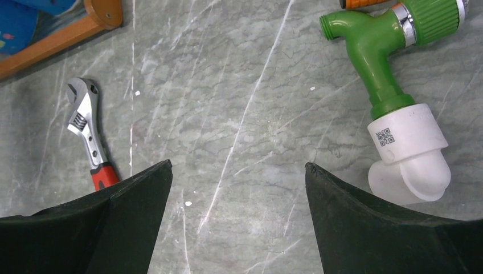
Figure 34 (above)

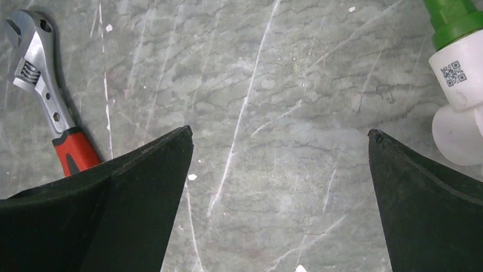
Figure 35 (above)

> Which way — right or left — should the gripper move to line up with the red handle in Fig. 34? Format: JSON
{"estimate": "left"}
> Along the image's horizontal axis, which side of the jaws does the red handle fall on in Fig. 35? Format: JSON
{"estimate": "left"}
